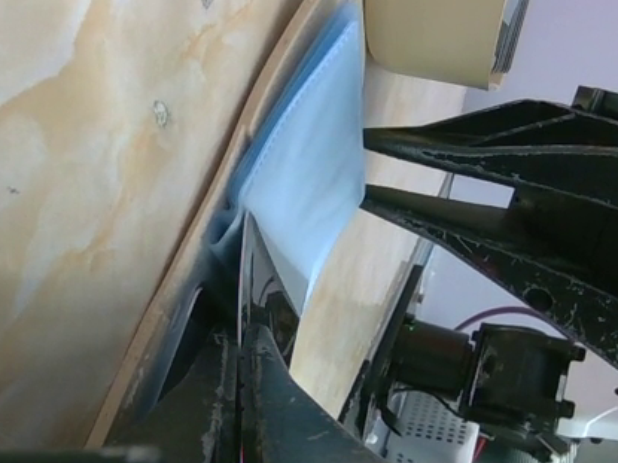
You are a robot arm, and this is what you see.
Q1. I want the one farther from the camera, the spot at <371, 168> or the spot at <611, 292>.
A1. That would be the spot at <371, 168>.

Q2. Quick one: depth of the spot at <383, 329>?
A2. I'd estimate 21.3in.

Q3. Next: the spot at <67, 396> or the spot at <298, 219>, which is closer to the camera?
A3. The nearer one is the spot at <67, 396>.

Q4. Can you tell how far the spot at <209, 457> is from the camera?
A4. Maybe 2.8in.

Q5. I want to know how far the spot at <560, 244> is from the camera.
A5. It's about 9.8in away.

Q6. Tell me how far it is between the spot at <371, 168> and the spot at <611, 292>.
A6. About 4.9in apart.

